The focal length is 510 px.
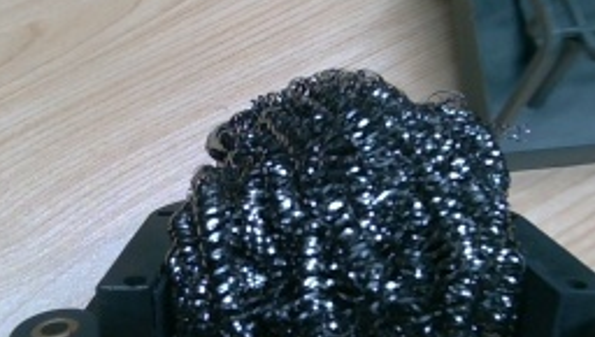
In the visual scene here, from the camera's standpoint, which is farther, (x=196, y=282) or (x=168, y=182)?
(x=168, y=182)

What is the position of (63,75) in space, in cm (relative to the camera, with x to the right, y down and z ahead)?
(-8.4, -3.3, 18.1)

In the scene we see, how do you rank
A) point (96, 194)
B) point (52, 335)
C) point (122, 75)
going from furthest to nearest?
point (122, 75) → point (96, 194) → point (52, 335)

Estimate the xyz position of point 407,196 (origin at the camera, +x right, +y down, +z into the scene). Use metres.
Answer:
(0.015, 0.004, 0.072)

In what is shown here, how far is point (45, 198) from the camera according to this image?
15.8 cm

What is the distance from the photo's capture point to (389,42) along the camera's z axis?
19.8cm

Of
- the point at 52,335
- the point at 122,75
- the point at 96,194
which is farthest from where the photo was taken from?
the point at 122,75

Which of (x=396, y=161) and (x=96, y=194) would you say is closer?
(x=396, y=161)

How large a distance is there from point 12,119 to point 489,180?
0.16 metres

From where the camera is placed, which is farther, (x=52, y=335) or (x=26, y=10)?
(x=26, y=10)

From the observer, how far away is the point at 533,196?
0.558 feet

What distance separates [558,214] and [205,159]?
11.8 cm

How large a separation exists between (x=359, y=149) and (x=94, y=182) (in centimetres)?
11.6

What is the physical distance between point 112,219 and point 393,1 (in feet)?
0.45

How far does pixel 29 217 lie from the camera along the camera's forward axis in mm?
155

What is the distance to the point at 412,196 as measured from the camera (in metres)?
0.07

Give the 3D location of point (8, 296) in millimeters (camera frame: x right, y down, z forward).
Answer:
(-85, 38, 143)

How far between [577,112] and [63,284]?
17.0 cm

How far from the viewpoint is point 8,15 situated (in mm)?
192

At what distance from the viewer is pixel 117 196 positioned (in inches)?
6.32

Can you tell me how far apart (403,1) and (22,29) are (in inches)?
5.80

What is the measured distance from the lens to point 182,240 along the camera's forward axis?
75mm

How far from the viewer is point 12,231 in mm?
152
